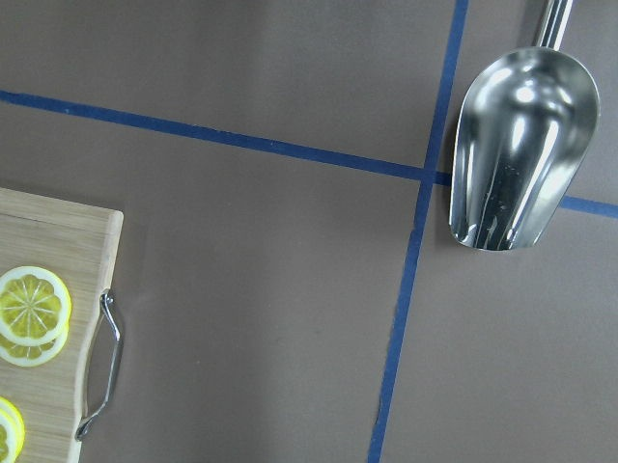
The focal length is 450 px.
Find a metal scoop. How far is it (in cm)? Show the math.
Location: (517, 155)
Opposite edges: (465, 245), (561, 53)
Size in the image = √((561 − 465)² + (245 − 53)²) = 215 px
Physical size ≈ 14.9 cm
Distance from the camera = focal length × physical size / size in the image = 450 × 14.9 / 215 = 31.2 cm
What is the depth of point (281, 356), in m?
0.357
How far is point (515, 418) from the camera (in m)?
0.360
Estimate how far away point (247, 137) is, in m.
0.353
